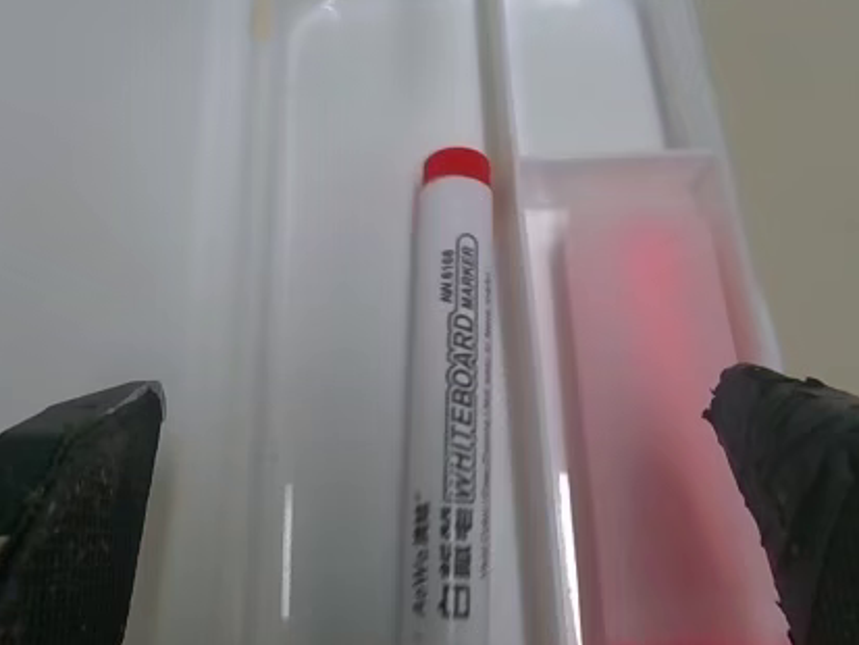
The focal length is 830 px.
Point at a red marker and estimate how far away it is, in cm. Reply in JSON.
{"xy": [446, 521], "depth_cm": 12.7}
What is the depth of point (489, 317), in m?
0.145
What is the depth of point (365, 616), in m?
0.141
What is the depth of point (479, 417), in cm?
13.5
